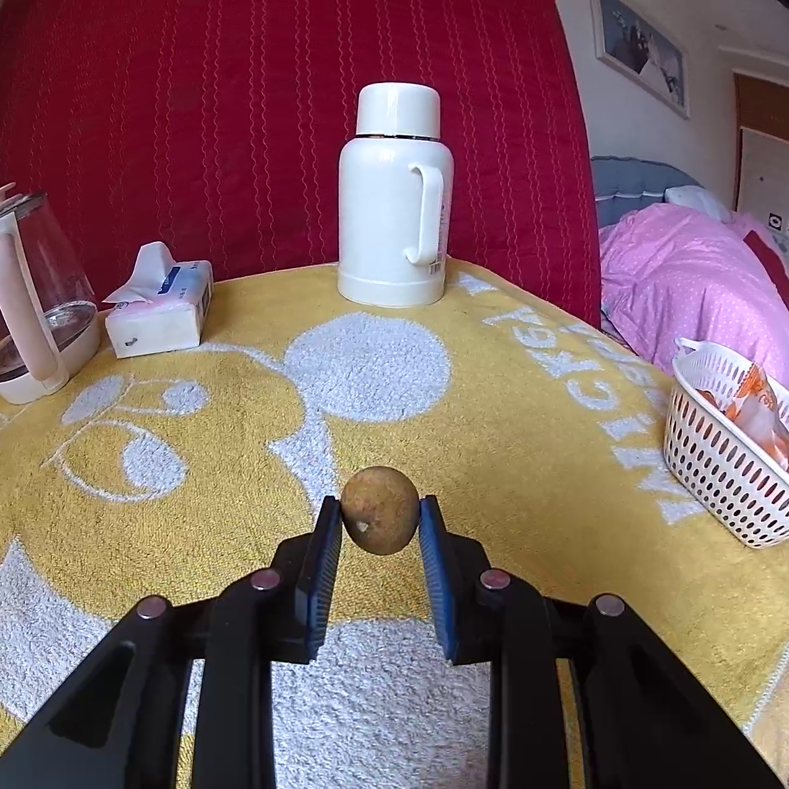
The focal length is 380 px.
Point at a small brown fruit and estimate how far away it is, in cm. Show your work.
Location: (381, 508)
Edges: (380, 466), (380, 554)
Size in pixels = 554 - 466 = 88 px
Actual size ≈ 2.7 cm
Distance = focal length · actual size / size in pixels = 380 · 2.7 / 88 = 11.7 cm
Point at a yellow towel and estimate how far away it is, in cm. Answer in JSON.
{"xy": [164, 474], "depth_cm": 20.1}
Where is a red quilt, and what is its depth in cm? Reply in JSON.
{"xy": [195, 124], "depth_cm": 53.5}
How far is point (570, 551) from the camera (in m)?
0.169
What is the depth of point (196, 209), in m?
0.608
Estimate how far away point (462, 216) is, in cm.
81.0
